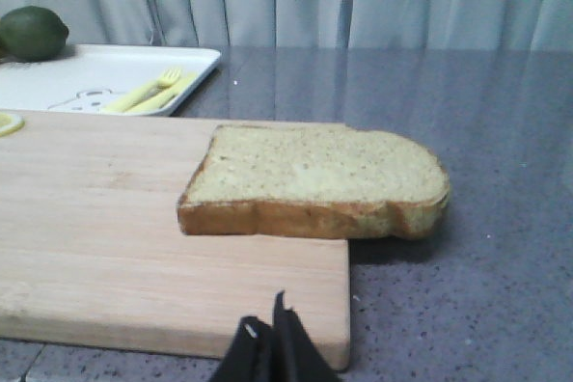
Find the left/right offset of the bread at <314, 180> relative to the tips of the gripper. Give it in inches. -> 1.0 inches right.
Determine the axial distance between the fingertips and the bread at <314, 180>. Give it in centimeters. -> ~15.6 centimeters.
